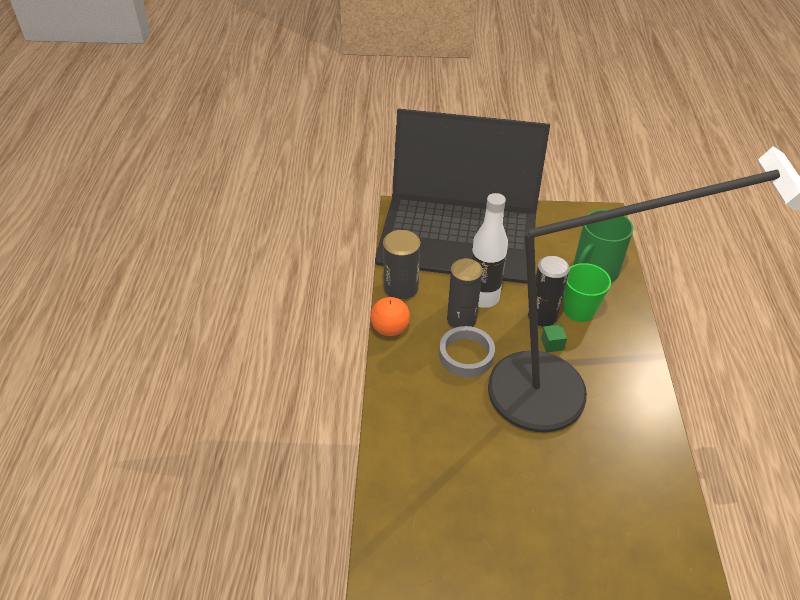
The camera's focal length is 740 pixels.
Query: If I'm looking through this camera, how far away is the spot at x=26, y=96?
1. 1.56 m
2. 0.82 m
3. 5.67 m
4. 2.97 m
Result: 4
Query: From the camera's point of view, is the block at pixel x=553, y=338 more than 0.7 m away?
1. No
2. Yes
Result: 2
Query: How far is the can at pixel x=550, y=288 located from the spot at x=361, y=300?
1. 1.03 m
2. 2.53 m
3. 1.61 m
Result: 1
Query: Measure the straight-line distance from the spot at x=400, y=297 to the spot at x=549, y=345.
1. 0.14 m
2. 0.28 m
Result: 2
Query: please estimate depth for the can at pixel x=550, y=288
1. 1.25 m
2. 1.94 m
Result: 1
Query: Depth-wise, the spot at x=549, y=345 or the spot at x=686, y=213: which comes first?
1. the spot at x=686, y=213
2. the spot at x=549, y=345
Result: 2
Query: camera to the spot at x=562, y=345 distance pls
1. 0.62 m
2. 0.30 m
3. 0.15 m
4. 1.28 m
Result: 4
